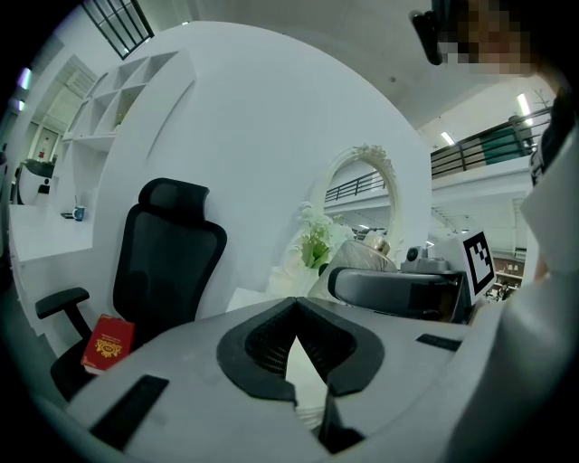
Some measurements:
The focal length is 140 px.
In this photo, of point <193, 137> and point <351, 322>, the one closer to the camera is point <351, 322>.
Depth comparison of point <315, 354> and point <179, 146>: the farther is point <179, 146>.
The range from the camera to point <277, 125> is 59.2 cm.
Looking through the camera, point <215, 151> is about 56.0 cm away.
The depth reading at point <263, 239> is 59.9 cm.
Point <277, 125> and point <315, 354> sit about 82.1 cm from each other.
